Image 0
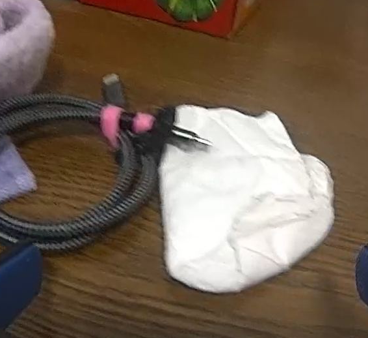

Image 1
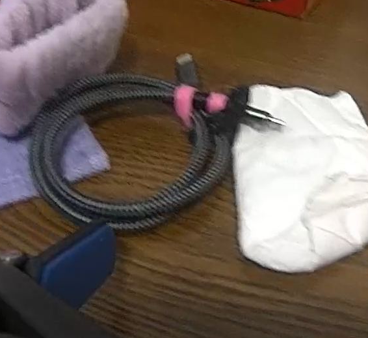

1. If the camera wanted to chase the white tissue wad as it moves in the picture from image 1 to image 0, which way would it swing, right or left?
left
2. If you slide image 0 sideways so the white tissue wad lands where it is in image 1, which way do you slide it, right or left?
right
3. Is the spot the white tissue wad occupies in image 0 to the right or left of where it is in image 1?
left
